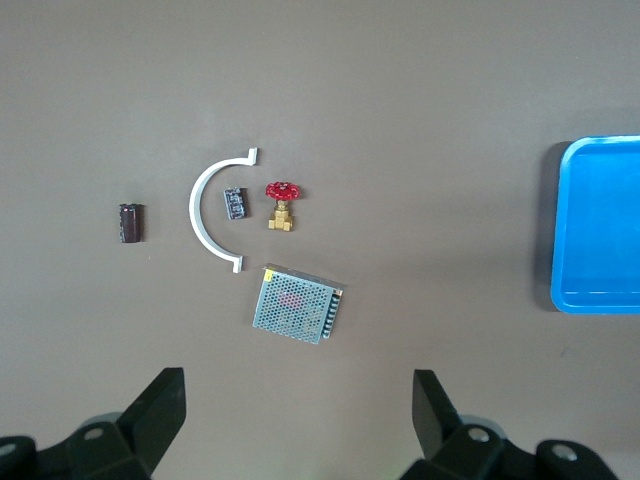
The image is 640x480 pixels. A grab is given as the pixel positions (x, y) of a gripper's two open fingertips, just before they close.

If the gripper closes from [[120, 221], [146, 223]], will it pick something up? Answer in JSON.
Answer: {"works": true}

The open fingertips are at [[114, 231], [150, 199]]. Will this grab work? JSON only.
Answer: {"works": true}

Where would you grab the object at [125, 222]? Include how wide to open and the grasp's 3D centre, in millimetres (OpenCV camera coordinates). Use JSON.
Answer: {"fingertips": [[114, 226], [153, 226]], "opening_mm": 67, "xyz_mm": [-313, -29, 638]}

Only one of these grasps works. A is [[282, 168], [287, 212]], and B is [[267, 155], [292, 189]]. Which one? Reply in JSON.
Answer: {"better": "A", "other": "finger_hits_object"}

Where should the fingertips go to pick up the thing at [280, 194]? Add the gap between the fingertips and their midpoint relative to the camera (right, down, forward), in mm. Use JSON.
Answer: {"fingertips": [[285, 176], [285, 204]], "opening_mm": 44, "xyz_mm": [-59, -83, 602]}

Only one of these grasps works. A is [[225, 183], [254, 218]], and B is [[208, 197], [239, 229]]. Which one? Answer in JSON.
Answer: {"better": "A", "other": "slips"}

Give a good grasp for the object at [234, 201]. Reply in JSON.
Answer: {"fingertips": [[224, 205], [252, 200]]}

